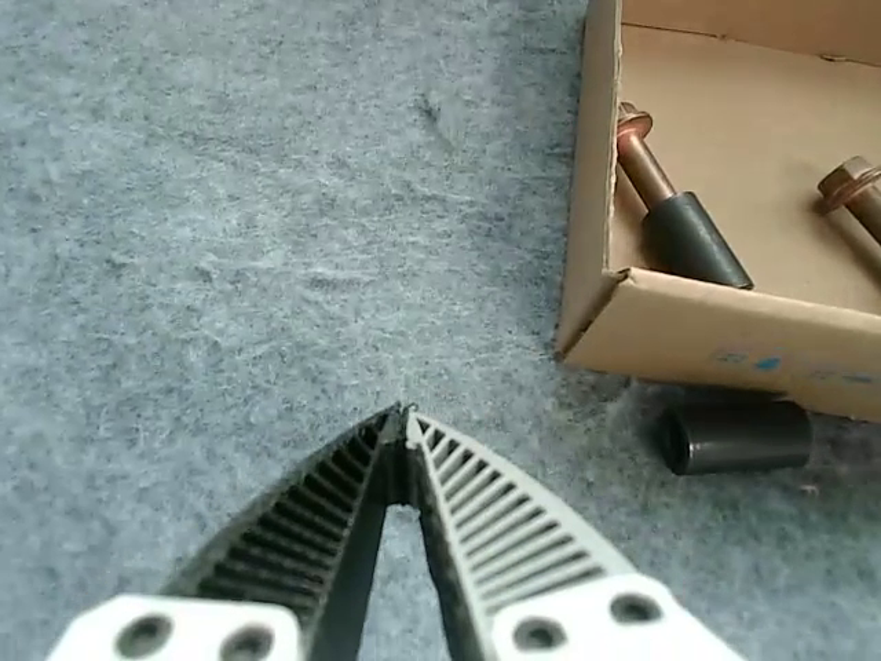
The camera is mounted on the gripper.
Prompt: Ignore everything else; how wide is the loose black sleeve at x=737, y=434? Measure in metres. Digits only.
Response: 0.019

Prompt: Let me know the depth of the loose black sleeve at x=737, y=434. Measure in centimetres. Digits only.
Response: 16.1

